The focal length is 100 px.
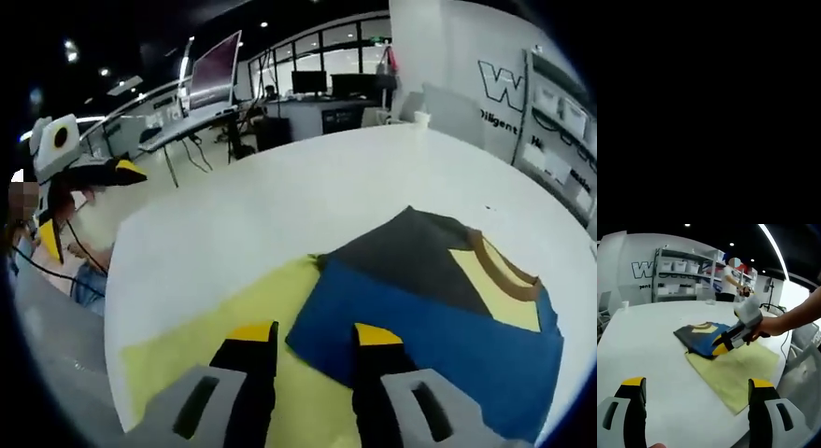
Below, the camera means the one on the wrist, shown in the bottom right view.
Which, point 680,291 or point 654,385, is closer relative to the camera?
point 654,385

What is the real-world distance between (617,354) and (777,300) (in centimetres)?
611.0

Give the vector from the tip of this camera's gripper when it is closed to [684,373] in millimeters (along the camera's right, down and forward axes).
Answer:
(-50, 50, 125)

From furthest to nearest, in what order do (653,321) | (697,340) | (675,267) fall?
(675,267)
(653,321)
(697,340)

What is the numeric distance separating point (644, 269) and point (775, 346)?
287.0 cm

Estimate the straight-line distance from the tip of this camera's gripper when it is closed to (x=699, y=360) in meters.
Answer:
0.179

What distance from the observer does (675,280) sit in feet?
7.825

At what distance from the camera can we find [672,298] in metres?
2.477

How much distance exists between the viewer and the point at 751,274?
3.993m

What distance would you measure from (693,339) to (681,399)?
25.5cm

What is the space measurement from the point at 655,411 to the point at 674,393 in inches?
2.53

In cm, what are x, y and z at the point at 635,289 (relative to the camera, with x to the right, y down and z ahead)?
(-96.2, -62.9, 94.5)

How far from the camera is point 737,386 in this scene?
234mm

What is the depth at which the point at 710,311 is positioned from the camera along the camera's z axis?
876mm

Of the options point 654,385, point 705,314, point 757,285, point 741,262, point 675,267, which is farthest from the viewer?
point 757,285

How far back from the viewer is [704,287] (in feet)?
8.434

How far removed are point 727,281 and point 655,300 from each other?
4.999 ft

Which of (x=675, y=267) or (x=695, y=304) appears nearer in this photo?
(x=695, y=304)

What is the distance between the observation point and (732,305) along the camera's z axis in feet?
4.626

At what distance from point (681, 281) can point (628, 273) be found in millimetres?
1545

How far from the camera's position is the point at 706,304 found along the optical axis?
1142 millimetres

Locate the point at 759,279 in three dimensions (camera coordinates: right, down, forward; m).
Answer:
(2.964, -3.177, 4.503)

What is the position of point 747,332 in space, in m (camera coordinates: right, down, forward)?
(0.108, -0.011, 0.260)

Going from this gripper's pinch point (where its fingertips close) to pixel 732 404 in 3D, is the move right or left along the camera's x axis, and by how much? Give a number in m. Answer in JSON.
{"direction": "right", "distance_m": 0.075}

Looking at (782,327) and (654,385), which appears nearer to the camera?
(654,385)

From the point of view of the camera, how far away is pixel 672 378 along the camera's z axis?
0.224 m

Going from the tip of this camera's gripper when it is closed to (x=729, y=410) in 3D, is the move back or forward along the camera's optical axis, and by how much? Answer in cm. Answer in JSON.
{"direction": "forward", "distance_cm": 4.7}
